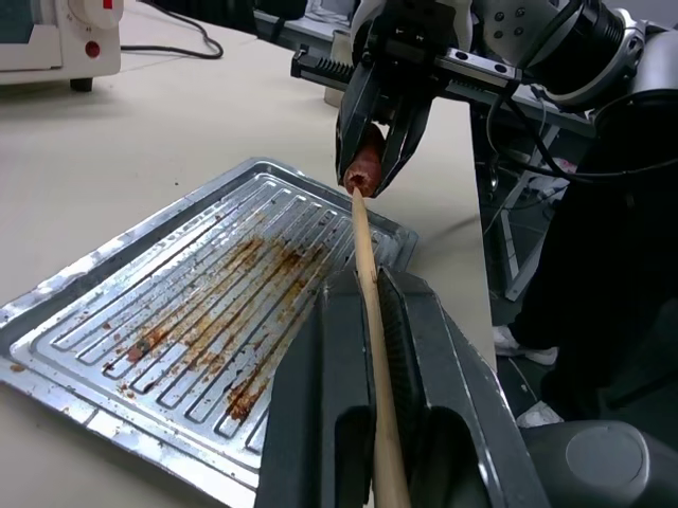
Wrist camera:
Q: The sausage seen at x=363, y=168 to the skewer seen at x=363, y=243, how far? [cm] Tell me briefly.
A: 5.4 centimetres or so.
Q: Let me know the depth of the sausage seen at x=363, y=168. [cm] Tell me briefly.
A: The depth is 17.1 centimetres.
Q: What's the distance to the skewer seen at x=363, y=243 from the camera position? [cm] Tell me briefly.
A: It's 12.8 centimetres away.
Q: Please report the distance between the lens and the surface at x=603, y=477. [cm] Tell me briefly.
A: The camera is 32.7 centimetres from the surface at x=603, y=477.
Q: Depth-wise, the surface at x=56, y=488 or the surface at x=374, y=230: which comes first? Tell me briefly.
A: The surface at x=56, y=488 is closest.
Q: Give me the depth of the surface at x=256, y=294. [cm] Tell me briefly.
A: That's 21.7 centimetres.
